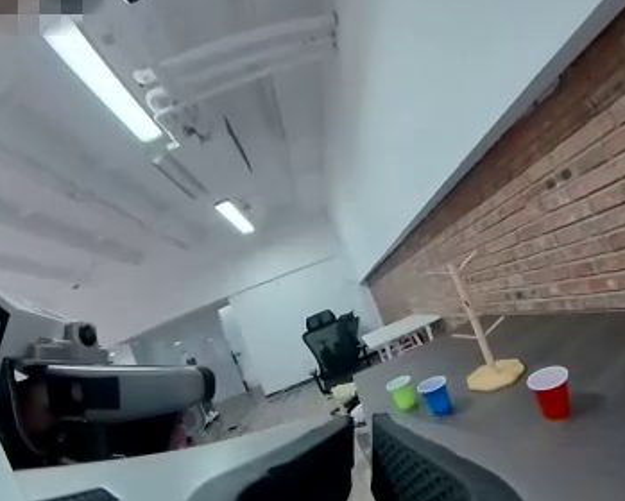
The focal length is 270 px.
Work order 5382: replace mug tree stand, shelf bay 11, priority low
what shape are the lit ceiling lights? Long, thin rectangles
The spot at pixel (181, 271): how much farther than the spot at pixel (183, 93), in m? 3.61
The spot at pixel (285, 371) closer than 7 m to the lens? yes
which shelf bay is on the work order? The work order lists shelf bay 11.
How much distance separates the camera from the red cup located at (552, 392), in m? 0.30
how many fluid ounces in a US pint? There are 16 US fluid ounces in a US pint.
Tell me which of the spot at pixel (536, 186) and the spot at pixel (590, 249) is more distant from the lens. spot at pixel (536, 186)
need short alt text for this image Tilted robot-camera view of tabletop items in an office
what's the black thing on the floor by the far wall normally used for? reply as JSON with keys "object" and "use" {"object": "office chair", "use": "sitting at a desk"}
